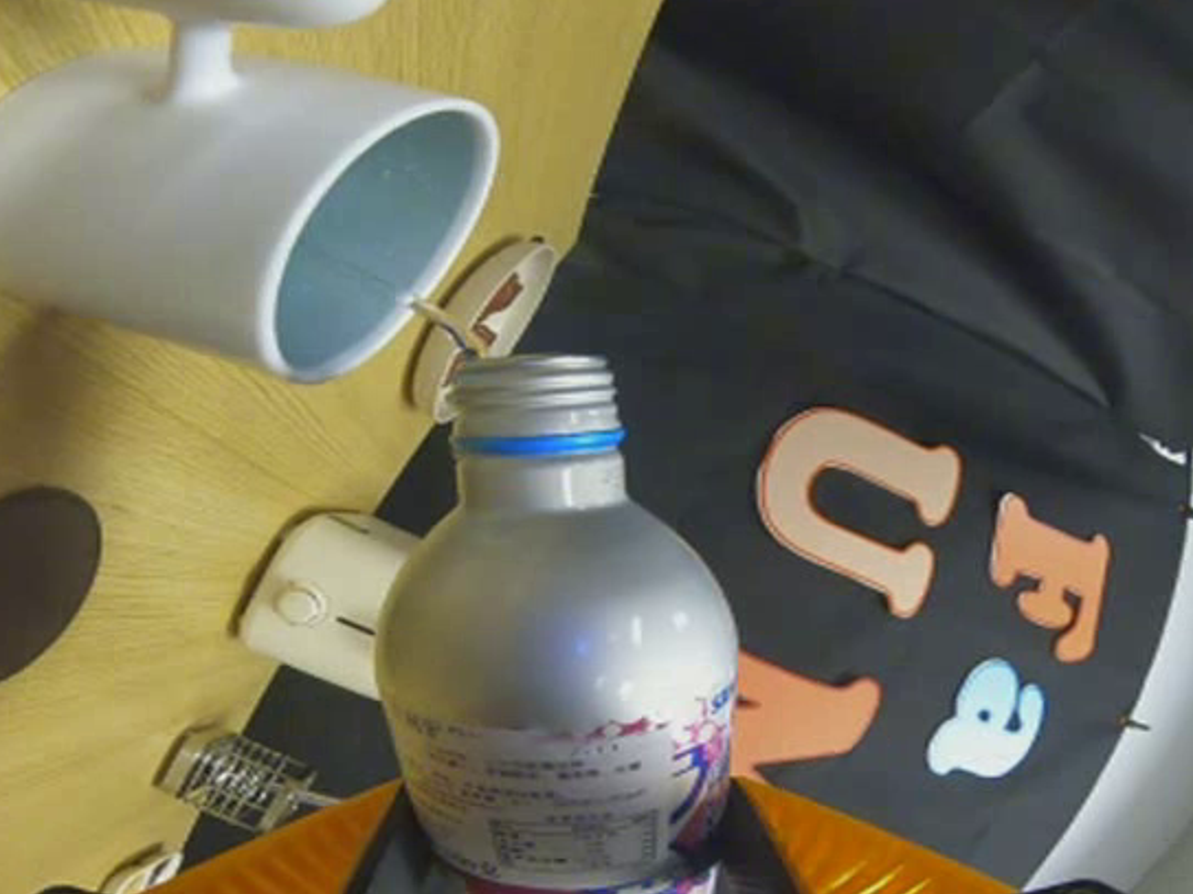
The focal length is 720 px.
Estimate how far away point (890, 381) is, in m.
0.887
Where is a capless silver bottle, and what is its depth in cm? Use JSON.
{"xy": [559, 662], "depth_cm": 9.9}
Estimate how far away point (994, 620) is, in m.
0.883
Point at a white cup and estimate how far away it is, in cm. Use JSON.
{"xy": [207, 211], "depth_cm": 8.6}
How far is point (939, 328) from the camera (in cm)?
88.7
